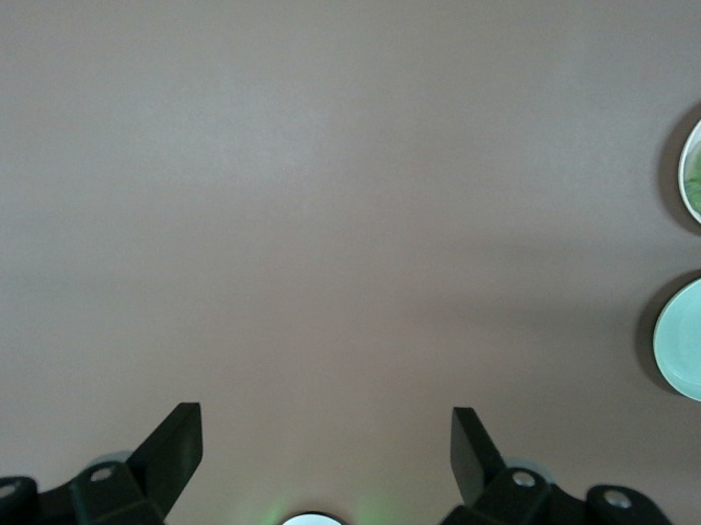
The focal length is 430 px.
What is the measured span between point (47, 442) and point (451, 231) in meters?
0.764

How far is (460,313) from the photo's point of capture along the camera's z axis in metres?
0.630

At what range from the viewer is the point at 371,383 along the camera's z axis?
0.662 meters

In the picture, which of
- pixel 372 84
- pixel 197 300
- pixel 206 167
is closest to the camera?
pixel 372 84

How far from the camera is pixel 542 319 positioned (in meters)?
0.623

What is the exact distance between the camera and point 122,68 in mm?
592

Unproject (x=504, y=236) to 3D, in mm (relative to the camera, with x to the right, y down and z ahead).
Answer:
(214, -43, 603)

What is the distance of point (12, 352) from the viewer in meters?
0.694

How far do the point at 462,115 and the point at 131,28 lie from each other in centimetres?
47.1

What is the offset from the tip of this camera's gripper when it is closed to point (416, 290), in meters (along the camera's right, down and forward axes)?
(0.103, -0.028, 0.463)

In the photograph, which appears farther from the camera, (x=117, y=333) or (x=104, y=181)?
(x=117, y=333)

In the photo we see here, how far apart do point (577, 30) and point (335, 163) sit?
1.176 feet

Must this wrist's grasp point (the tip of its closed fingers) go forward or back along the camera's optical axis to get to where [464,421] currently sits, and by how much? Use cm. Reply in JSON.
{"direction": "back", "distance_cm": 2.8}

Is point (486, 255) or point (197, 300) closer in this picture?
point (486, 255)

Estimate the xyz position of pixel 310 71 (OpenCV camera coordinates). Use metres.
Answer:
(-0.059, -0.267, 0.577)

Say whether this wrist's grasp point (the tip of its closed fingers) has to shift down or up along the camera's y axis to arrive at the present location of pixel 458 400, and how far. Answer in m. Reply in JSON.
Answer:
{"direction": "down", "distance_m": 0.146}

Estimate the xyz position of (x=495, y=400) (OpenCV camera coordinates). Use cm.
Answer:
(21.9, 20.7, 65.3)

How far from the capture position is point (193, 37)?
22.75 inches

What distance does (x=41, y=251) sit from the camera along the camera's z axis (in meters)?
0.656

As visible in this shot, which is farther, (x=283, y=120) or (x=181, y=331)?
(x=181, y=331)

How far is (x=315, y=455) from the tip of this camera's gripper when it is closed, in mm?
587

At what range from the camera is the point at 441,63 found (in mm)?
564

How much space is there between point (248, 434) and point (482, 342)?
0.406 metres

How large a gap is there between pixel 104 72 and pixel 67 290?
336 millimetres

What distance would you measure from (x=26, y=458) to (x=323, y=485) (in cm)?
52.0

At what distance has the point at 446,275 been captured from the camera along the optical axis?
62.0cm

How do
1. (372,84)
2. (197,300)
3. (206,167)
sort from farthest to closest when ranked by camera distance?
1. (197,300)
2. (206,167)
3. (372,84)
